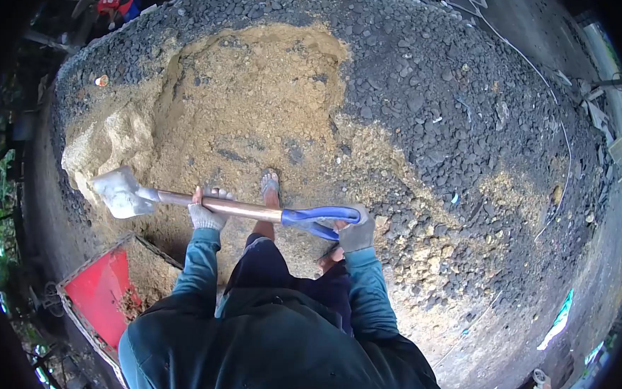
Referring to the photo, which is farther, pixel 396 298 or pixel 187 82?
pixel 396 298

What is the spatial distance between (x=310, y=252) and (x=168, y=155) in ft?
3.441

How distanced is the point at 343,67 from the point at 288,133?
0.491m

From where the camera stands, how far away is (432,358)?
1.331m

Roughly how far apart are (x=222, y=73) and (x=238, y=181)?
63.9cm

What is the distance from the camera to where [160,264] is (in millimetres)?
863

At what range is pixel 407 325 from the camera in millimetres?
1246

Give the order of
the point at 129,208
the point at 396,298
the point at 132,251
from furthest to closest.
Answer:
1. the point at 396,298
2. the point at 132,251
3. the point at 129,208

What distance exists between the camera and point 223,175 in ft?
4.124

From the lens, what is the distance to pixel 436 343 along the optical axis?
1.255 metres

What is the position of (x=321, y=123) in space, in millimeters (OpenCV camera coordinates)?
(52, -375, 1110)

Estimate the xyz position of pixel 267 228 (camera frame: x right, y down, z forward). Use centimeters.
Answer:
(-19.6, 15.5, 96.3)

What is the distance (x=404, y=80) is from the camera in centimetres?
73.6

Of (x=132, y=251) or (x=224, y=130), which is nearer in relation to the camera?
(x=132, y=251)

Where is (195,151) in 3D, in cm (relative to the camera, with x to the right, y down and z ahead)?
(-72.1, -27.1, 119.9)

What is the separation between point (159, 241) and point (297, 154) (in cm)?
115.4

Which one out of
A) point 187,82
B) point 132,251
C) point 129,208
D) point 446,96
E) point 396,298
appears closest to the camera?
point 129,208

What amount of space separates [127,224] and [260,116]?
45.15 inches

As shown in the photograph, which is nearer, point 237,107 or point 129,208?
point 129,208

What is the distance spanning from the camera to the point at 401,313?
124.0 cm

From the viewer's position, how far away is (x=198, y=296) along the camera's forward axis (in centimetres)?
33.9

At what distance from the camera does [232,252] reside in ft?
4.167

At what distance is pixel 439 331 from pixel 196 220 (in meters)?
1.812
